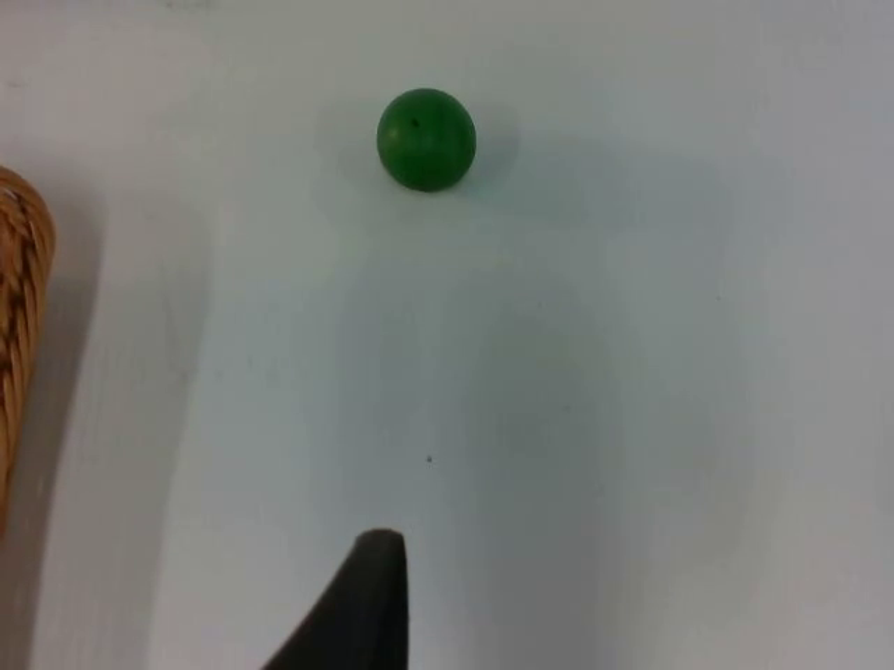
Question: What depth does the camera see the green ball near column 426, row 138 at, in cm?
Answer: The green ball near column 426, row 138 sits about 36.3 cm away.

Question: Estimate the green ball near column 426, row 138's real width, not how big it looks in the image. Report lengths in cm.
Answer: Roughly 4.3 cm.

